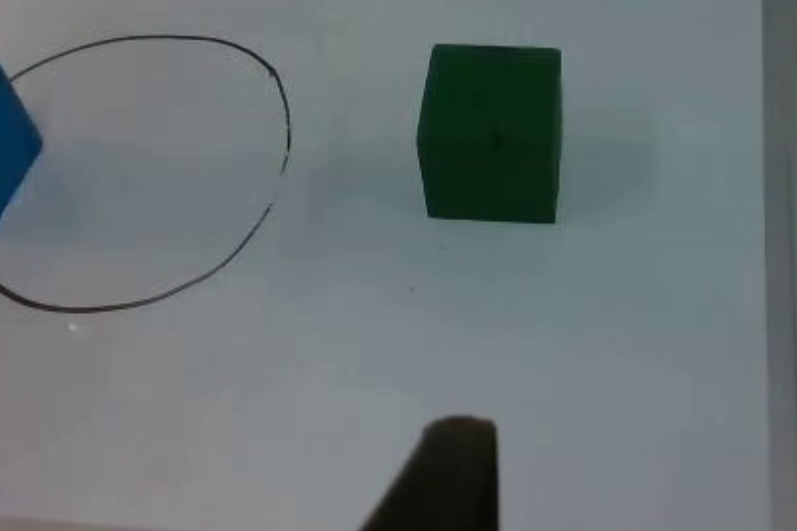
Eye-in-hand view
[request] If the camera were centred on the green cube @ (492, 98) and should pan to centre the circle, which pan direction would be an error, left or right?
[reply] right
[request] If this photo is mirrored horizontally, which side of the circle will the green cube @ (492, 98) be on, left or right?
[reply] left
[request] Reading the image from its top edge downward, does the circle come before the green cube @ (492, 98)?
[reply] no
